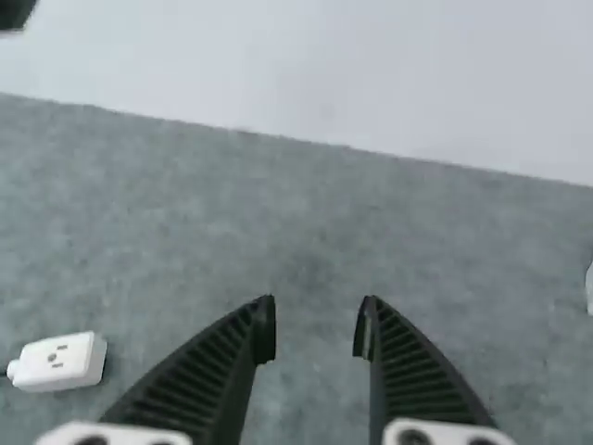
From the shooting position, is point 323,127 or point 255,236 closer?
point 255,236

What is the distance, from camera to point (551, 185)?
410 millimetres

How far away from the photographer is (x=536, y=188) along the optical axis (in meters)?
0.405

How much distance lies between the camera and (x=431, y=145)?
0.432 m

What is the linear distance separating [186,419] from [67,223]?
0.333 meters

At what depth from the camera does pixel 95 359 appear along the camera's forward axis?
0.275 metres

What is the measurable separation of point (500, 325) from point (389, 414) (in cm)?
26.2

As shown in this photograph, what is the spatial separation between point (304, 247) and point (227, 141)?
15.8 cm

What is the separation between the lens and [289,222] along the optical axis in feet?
1.196

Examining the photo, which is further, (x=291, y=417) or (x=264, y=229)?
(x=264, y=229)

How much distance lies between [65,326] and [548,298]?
359 millimetres

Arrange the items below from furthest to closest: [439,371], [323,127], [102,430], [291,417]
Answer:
[323,127] > [291,417] > [439,371] > [102,430]

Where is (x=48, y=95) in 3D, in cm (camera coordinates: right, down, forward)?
(-28.8, -14.3, 47.2)

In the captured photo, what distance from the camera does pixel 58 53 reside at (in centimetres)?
43.0

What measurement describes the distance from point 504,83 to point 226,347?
1.240 feet

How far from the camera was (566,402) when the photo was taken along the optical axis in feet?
0.900

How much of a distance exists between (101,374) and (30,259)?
0.123 meters

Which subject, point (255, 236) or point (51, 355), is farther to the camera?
point (255, 236)

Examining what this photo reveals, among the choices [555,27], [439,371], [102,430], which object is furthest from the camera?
[555,27]

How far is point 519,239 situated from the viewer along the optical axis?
1.190ft

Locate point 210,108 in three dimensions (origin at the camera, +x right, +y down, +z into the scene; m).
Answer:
(-0.100, -0.123, 0.445)

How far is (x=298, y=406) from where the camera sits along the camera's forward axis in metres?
0.265

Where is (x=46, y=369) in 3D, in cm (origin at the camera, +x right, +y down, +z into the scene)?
(-16.2, 9.2, 26.3)
